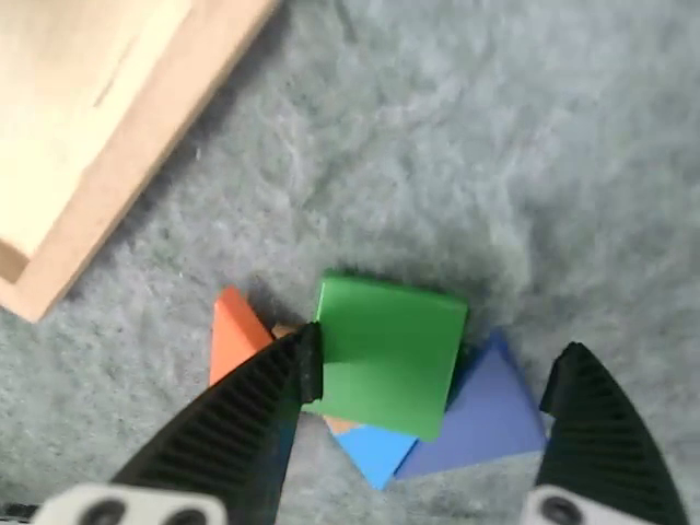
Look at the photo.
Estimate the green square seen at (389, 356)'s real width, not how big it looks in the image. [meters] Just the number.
0.033

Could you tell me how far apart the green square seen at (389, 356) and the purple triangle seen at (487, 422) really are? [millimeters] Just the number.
35

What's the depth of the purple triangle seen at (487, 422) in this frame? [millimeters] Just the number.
133

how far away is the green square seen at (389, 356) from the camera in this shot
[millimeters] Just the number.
123

